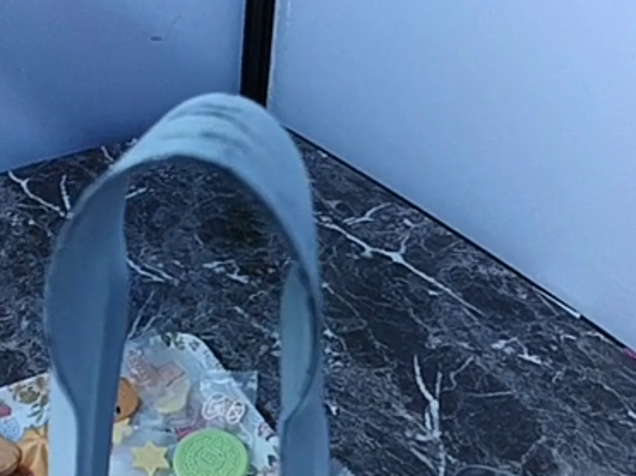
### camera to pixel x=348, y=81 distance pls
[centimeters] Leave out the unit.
70.0

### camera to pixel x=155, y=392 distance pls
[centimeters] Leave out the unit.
35.9

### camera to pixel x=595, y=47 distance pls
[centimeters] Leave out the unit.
45.1

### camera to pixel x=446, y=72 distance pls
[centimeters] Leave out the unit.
58.4

